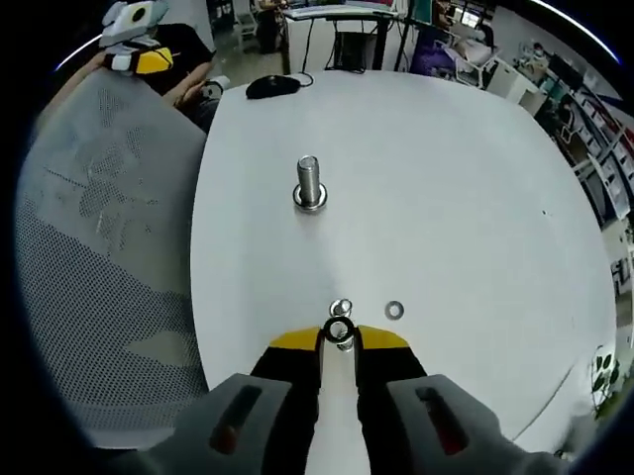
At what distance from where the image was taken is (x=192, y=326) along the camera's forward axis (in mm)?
189

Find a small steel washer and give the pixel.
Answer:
[338, 331]

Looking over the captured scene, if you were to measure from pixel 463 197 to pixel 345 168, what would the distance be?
0.172 meters

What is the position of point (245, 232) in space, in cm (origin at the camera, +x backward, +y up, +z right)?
(-21.9, 0.5, -9.5)

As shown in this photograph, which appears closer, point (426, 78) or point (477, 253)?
point (477, 253)

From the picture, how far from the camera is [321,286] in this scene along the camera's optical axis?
0.198 meters

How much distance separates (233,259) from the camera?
205mm

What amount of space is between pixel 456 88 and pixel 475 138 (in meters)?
0.287

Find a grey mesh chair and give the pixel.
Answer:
[110,229]

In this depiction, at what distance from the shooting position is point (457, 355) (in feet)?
0.549

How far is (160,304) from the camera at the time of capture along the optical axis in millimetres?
168

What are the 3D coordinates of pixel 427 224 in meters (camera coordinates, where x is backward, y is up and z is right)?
(-0.230, 0.014, 0.114)

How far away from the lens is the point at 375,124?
1.001 ft

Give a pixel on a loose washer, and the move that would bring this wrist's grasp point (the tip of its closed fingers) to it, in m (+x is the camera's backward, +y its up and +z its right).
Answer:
[394, 311], offset (-0.061, -0.018, 0.051)

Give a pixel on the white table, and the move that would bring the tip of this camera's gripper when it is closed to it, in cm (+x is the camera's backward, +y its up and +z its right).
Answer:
[466,188], offset (-13.0, 12.6, 18.9)

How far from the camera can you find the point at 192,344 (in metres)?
0.175

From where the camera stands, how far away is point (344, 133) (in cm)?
29.1

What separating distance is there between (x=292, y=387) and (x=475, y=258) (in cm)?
24.8

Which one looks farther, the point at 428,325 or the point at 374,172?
the point at 374,172

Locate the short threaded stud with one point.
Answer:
[341,308]

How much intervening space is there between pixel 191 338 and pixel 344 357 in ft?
0.561

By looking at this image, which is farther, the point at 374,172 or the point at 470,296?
the point at 374,172
